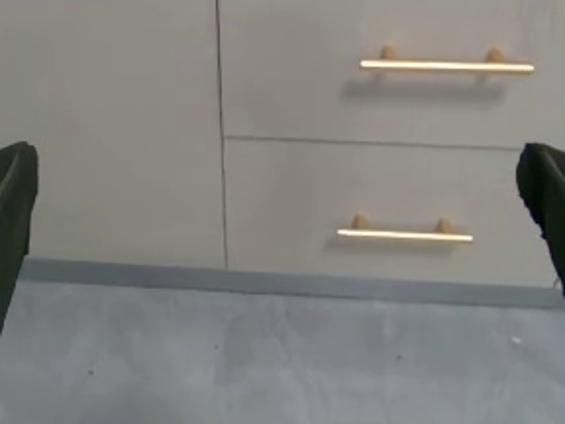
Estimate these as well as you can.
Q: What depth does the camera see the surface at 71,211 at? (in centimeters)
A: The depth is 80 cm.
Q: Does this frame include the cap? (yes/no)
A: no
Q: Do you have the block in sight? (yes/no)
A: no
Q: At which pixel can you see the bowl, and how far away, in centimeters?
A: I can't see the bowl here.
Q: Give a pixel on the floor, and its distance along the optical axis in centimeters.
A: 257,393, 79 cm
